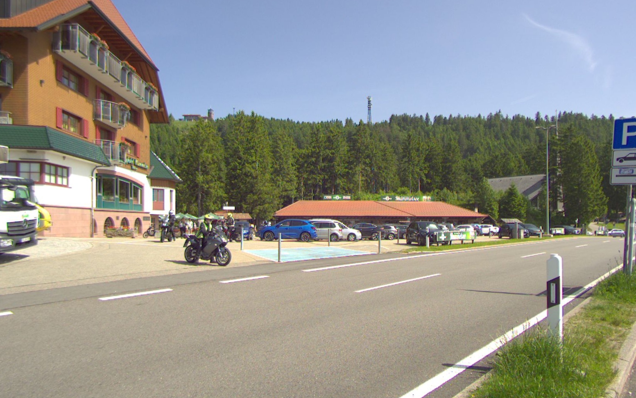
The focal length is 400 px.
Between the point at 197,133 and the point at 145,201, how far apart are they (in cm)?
2934

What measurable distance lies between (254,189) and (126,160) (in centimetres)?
3367

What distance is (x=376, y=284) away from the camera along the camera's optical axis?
29.1 feet

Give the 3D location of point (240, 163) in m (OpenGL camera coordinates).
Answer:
(-13.55, 5.98, -69.96)

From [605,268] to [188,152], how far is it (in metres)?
65.3

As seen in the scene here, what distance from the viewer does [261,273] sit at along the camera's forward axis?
35.0ft

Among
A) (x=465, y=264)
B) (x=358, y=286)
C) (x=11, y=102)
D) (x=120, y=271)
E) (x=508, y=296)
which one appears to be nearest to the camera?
(x=508, y=296)

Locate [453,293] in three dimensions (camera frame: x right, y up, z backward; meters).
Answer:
(2.61, -1.76, -7.82)

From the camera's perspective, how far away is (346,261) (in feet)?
45.8

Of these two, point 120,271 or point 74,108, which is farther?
point 74,108

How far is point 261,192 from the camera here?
68.2 meters

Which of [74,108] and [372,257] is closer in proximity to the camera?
[372,257]

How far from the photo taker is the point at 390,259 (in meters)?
14.2

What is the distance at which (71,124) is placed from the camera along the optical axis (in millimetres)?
27960

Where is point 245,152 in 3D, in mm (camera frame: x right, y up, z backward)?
(-12567, 7617, -69832)

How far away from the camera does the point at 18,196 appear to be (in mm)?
12082

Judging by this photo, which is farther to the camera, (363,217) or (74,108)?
(363,217)

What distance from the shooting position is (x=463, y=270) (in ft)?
37.8

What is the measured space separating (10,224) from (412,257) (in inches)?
529

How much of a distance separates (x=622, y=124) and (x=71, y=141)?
26599 mm

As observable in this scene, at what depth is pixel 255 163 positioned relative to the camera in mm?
70568

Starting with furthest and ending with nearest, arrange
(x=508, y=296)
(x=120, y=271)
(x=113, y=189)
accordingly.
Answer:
(x=113, y=189) > (x=120, y=271) > (x=508, y=296)

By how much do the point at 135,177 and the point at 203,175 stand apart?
32.0 metres
